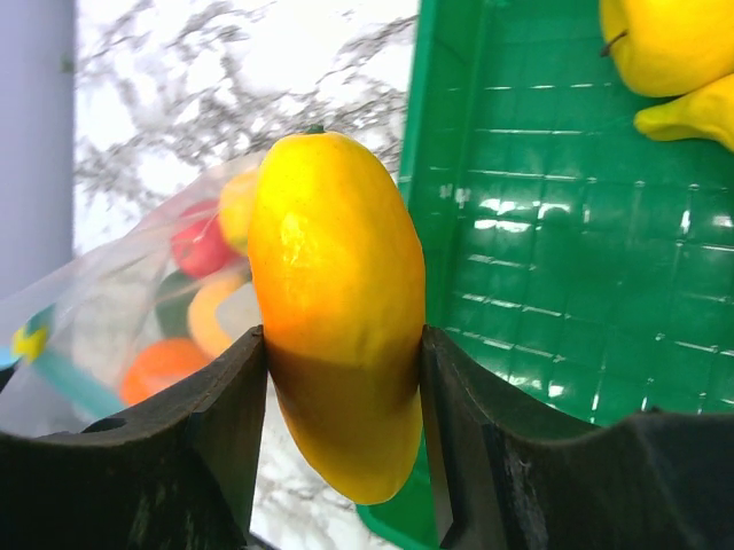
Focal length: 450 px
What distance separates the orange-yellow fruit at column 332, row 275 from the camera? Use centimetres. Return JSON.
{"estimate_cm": 11.2}
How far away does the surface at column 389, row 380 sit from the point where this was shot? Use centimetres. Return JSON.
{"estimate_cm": 12.5}
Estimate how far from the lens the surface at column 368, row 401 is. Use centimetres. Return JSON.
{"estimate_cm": 12.5}
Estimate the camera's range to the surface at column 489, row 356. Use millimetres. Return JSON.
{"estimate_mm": 305}
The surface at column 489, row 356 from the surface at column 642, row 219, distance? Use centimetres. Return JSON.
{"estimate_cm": 12.5}
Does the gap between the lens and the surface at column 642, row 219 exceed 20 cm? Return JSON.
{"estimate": true}
